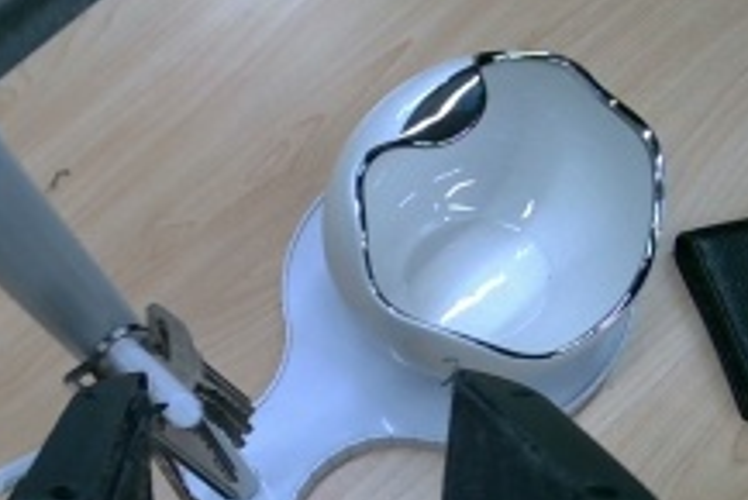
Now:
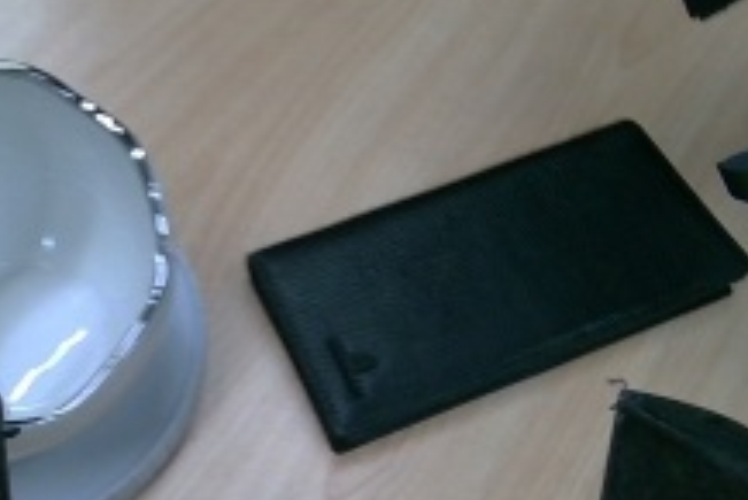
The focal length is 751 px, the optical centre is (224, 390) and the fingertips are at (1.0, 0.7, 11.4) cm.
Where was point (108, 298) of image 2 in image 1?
[553, 255]
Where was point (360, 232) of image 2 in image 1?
out of view
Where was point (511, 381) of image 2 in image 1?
out of view
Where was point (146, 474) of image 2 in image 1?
[572, 409]
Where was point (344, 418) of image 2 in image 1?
out of view
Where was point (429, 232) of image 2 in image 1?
out of view
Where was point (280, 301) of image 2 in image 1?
[713, 278]
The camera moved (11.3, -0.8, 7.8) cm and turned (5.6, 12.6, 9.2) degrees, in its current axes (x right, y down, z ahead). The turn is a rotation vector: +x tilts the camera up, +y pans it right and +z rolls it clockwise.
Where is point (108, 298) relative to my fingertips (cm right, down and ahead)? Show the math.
In image 1: (553, 255)
Lens distortion: small
With the camera's turn undone = (553, 255) rotated by (-5.6, -12.6, -9.2) degrees = (350, 302)
Shift in x = 350 - 108 = 242 px
Pixels from centre = 350 - 224 = 126 px
Depth = (focal length * move right - pixels from centre * move ahead) / shift = (751 * 11.3 - 126 * 7.8) / 242 = (8486.3 - 982.8) / 242 = 7503.5 / 242 = 31.0 cm
Right of the camera = (x - centre x) * depth / focal length = (108 - 224) * 31.0 / 751 = -4.8 cm
Down from the camera = (y - centre y) * depth / focal length = (298 - 390) * 31.0 / 751 = -3.8 cm
Offset = (right, down, depth) - fingertips = (-4.8, -3.8, 31.0) - (1.0, 0.7, 11.4) = (-5.8, -4.5, 19.6) cm
If I closed now, would that point be between the fingertips? no
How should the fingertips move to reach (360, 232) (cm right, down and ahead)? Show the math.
In image 1: out of view, so can't triangulate
Depth by eye ~ 31.9 cm
Right of the camera = (x - centre x) * depth / focal length = (360 - 224) * 31.9 / 751 = 5.8 cm
Down from the camera = (y - centre y) * depth / focal length = (232 - 390) * 31.9 / 751 = -6.7 cm
Offset = (right, down, depth) - fingertips = (5.8, -6.7, 31.9) - (1.0, 0.7, 11.4) = (4.8, -7.4, 20.5) cm
If I closed now, would that point be between the fingertips? no
